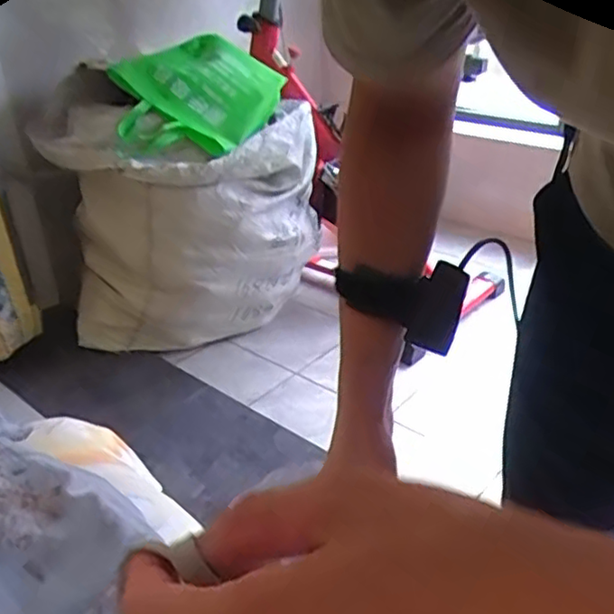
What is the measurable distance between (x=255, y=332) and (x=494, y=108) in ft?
3.840

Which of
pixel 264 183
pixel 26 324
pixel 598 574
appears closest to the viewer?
pixel 598 574

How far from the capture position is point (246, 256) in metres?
1.743

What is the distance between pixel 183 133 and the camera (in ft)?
5.726

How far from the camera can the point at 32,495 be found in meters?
0.676

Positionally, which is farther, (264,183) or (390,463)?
(264,183)

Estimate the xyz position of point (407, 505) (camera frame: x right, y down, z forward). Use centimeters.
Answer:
(2.6, 5.1, 17.0)

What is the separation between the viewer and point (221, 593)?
0.551ft

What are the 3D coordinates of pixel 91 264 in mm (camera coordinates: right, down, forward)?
(-539, -107, 1649)

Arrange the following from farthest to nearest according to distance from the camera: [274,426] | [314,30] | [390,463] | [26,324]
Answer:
[314,30], [26,324], [274,426], [390,463]

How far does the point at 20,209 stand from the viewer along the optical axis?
7.360 feet

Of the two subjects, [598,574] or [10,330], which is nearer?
[598,574]

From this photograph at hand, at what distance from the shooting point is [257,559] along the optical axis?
0.197 metres

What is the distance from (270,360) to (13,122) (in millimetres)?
1183

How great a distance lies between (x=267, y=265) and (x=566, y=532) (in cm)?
170.3

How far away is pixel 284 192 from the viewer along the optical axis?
6.026ft

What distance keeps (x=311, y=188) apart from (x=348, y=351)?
1.448 metres

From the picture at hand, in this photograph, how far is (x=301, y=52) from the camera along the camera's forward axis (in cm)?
212.8

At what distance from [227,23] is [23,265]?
105.9 centimetres

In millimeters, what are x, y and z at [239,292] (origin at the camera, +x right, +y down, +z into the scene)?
(-183, -41, 1792)

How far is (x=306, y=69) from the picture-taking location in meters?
2.117

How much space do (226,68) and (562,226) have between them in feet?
4.777
